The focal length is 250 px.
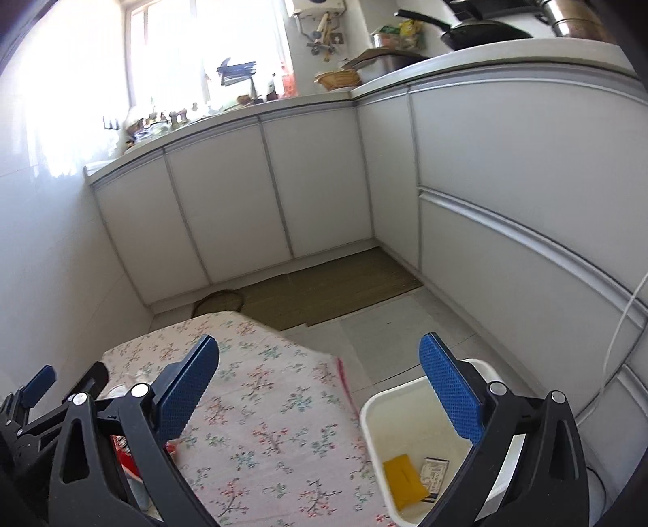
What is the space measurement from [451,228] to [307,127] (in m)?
0.67

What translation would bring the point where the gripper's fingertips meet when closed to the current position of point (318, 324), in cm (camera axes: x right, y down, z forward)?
(-0.2, 16.1, 74.1)

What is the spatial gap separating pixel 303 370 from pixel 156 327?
3.244 ft

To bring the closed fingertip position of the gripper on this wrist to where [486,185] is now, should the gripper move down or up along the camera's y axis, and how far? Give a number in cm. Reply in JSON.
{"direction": "up", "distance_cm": 21.9}

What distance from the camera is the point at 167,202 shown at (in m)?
0.86

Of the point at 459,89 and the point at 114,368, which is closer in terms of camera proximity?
the point at 459,89

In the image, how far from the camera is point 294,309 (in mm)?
963

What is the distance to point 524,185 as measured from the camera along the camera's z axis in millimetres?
338

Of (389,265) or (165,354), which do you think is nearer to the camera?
(165,354)

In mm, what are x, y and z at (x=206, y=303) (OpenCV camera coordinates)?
(-532, 169, 1095)

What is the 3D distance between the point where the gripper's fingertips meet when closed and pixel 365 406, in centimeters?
25.4

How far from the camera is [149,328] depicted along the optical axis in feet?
3.31

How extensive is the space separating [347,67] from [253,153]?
19.82 inches

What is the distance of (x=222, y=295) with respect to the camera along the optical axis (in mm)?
1125

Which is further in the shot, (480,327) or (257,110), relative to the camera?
(257,110)

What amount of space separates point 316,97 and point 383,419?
3.409 feet

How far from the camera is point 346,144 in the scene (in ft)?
3.13

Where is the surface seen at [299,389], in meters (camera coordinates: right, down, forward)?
(-0.031, 0.191, 0.362)

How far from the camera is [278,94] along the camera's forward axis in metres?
1.24

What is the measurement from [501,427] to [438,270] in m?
0.78

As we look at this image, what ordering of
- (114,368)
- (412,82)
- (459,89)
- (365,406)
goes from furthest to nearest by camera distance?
(412,82)
(114,368)
(459,89)
(365,406)

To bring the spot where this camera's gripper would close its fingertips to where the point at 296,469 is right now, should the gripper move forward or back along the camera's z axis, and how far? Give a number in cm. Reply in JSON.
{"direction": "forward", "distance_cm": 11.8}

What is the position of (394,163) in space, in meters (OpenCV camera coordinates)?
(0.264, -0.365, 0.796)

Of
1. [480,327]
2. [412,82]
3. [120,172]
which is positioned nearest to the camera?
[412,82]

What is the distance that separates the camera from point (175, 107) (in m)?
1.12

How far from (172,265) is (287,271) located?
0.54 metres

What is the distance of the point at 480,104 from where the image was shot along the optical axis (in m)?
0.35
